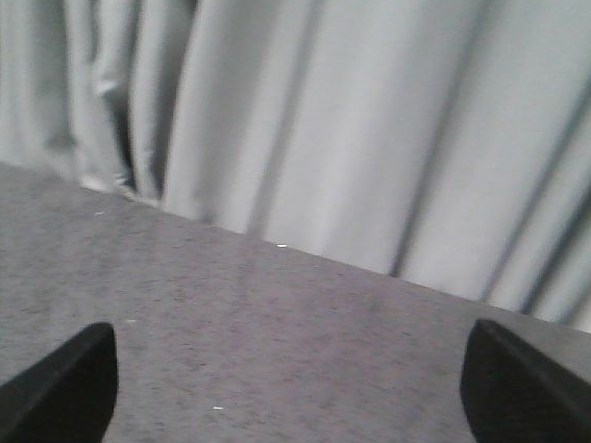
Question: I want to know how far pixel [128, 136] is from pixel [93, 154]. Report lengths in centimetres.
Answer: 5.6 cm.

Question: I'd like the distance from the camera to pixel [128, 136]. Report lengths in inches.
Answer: 23.2 in.

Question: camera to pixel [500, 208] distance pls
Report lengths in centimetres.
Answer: 54.8 cm.

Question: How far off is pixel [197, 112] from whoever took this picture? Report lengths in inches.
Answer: 21.9 in.

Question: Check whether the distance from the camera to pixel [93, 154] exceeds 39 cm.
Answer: Yes.

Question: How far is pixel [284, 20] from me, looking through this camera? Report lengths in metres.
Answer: 0.538 m.

